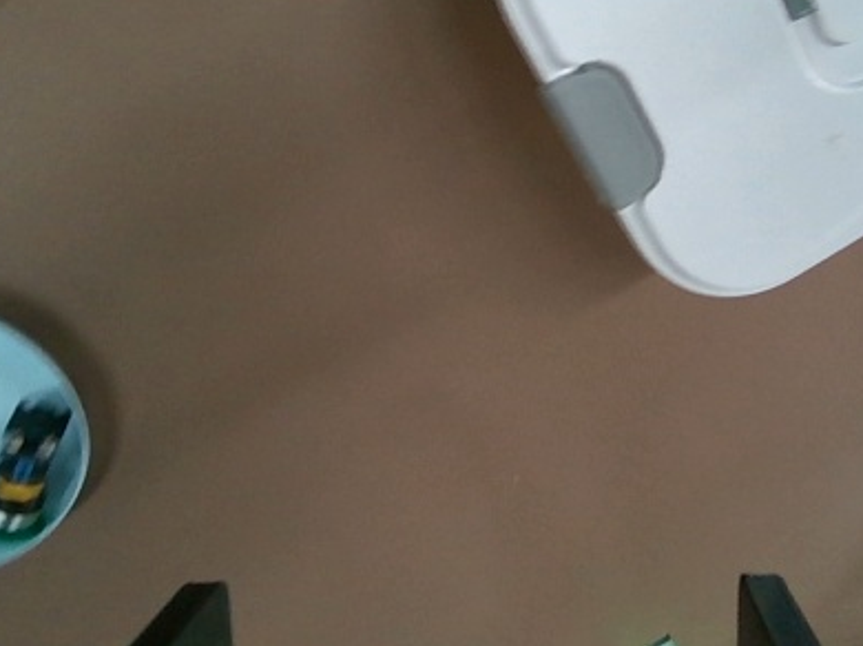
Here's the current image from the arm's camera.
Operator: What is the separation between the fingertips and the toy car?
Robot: 433mm
